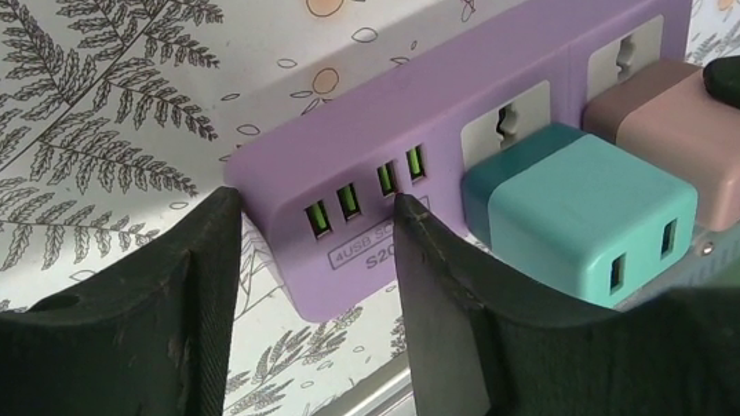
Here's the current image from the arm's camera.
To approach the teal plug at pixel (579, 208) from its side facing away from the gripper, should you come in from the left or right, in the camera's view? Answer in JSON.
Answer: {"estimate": "right"}
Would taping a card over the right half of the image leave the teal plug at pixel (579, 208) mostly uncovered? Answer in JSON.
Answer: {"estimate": "no"}
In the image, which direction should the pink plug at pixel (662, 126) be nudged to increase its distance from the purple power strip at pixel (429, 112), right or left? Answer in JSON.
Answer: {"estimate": "right"}
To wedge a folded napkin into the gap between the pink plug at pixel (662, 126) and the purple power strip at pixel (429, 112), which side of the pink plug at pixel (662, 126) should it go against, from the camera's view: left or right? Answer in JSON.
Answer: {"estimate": "left"}
